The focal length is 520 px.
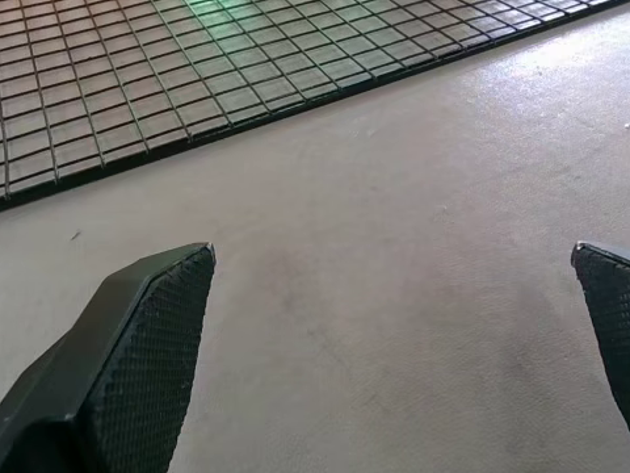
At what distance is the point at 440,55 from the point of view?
19.7cm

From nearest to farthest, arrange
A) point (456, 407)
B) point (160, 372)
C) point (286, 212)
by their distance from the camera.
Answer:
point (160, 372), point (456, 407), point (286, 212)

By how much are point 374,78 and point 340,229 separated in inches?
2.86

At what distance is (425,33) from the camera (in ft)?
0.685

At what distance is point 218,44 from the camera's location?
0.210 meters

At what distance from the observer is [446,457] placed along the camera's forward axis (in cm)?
10.4

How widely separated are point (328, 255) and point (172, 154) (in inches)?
2.61

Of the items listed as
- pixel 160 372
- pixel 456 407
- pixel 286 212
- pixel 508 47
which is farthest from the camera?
pixel 508 47

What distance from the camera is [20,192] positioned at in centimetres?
16.0

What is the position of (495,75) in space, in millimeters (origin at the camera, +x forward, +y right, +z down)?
(191, 69, -61)

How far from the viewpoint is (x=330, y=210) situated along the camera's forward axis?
15.0 cm

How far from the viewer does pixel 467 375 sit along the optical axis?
0.115m

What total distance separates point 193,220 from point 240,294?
3.0 centimetres

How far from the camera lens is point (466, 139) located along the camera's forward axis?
168mm

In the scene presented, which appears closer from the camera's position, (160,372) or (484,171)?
(160,372)

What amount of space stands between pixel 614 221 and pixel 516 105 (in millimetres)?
58

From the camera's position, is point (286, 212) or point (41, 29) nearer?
point (286, 212)

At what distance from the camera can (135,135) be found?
0.173 m

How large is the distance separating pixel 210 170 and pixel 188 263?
7.9 centimetres

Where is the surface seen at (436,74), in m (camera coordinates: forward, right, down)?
(0.194, 0.047, -0.062)

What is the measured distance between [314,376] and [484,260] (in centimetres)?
5.4

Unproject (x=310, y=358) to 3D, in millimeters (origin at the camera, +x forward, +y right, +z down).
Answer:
(121, -1, 28)

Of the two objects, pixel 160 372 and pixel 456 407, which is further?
pixel 456 407
